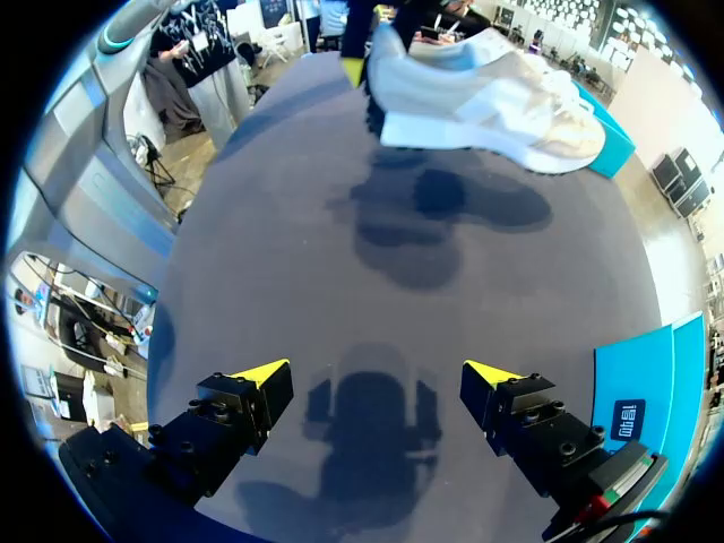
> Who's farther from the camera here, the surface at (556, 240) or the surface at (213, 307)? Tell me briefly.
The surface at (556, 240), it's more distant.
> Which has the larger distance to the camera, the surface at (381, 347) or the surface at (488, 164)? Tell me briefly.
Probably the surface at (488, 164).
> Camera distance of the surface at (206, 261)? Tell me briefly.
The camera is 26.5 centimeters from the surface at (206, 261).
